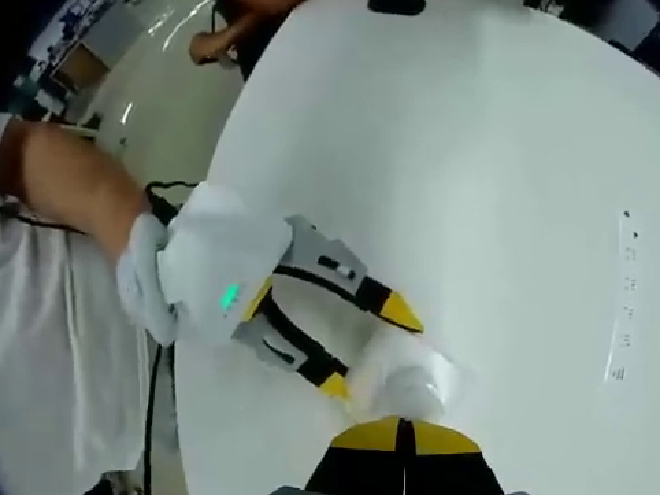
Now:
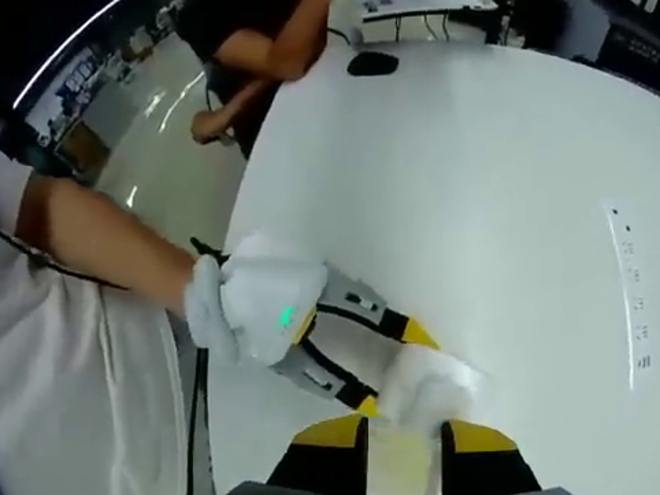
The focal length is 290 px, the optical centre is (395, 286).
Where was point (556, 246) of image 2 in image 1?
[560, 238]
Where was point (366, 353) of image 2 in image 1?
[339, 321]
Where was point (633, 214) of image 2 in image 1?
[643, 221]
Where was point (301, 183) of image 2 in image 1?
[294, 121]
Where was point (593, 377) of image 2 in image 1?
[568, 381]
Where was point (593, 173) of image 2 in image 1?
[613, 169]
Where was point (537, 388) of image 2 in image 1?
[511, 383]
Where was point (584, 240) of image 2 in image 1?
[589, 238]
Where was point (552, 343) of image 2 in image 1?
[535, 340]
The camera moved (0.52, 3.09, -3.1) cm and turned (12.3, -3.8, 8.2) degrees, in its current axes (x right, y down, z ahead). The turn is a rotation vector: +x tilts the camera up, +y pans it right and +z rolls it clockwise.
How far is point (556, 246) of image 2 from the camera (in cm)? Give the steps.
Match in image 1: (560, 238)
Lens distortion: too large to triangulate
Estimated depth ≈ 33.9 cm
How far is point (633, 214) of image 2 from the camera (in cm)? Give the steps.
Match in image 1: (643, 221)
Lens distortion: too large to triangulate
Estimated depth ≈ 34.6 cm
